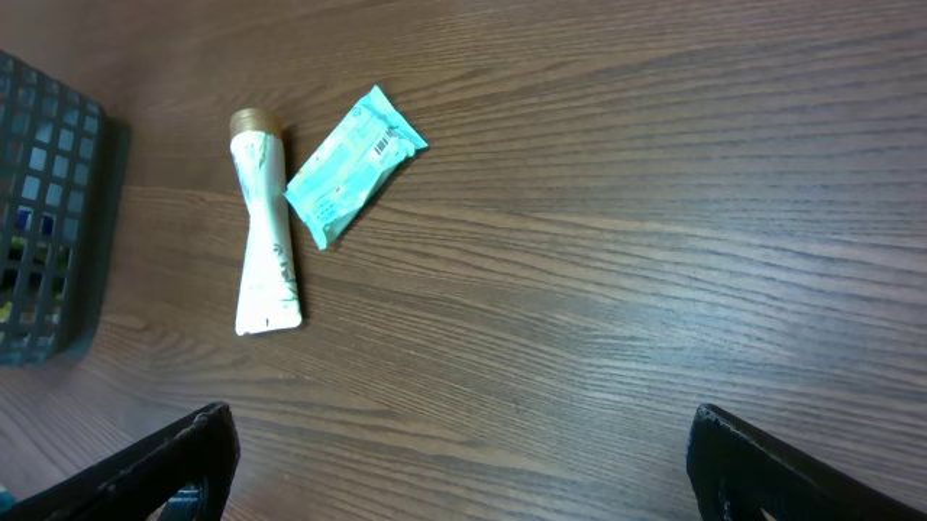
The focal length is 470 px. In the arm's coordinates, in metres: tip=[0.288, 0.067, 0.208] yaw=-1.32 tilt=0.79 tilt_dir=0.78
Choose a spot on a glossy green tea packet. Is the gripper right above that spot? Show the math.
Glossy green tea packet: at (374, 139)
Where the gripper would land: (622, 390)
Offset right in the image: about -0.188 m
Offset up in the image: about 0.202 m
Image right, in the arm's axes = (cos(yaw), sin(yaw)) = (cos(-1.32), sin(-1.32)) = (0.248, -0.969)
Image up, in the arm's axes = (-sin(yaw), cos(yaw)) = (0.969, 0.248)
Move = offset right * image right + offset up * image up = -0.188 * (0.248, -0.969) + 0.202 * (0.969, 0.248) = (0.149, 0.232) m
Goal = tip + move = (0.288, 0.067) + (0.149, 0.232) = (0.437, 0.299) m
Length of the move = sqrt(0.149^2 + 0.232^2) = 0.276 m
Lined up (within 0.02 m)? 0.276 >= 0.02, so no
